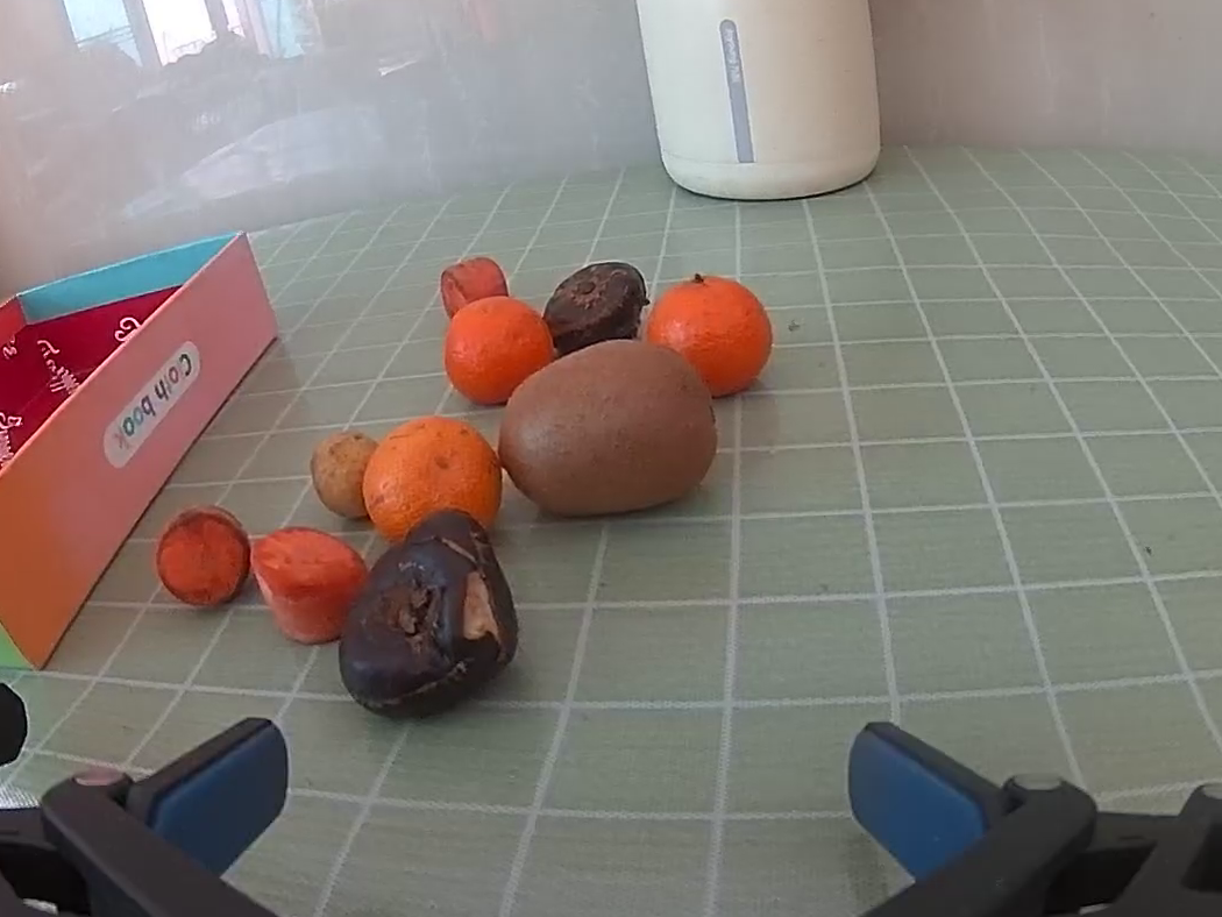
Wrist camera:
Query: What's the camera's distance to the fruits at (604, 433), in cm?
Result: About 22.1 cm.
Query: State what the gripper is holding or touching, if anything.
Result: Nothing
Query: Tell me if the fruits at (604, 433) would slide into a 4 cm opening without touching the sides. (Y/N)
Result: N.
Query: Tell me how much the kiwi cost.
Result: Can't tell from the photo
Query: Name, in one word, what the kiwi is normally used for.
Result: Eating
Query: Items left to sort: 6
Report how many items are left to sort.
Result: There are 6 items left to sort.
